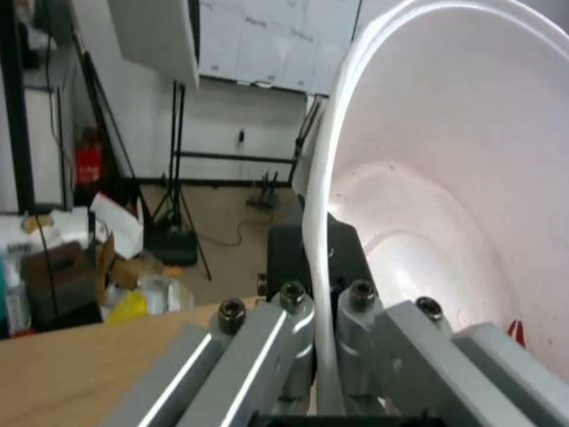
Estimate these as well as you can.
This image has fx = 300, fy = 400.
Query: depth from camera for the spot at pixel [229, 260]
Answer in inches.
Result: 93.4 in.
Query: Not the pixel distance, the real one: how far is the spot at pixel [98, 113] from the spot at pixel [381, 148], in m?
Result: approx 2.670 m
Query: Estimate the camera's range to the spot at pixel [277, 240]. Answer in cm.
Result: It's about 13.1 cm away.
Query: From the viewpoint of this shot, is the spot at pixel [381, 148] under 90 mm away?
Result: No
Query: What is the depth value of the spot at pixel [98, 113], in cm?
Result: 233.5 cm from the camera.
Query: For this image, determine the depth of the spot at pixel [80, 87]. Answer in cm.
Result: About 233.0 cm.
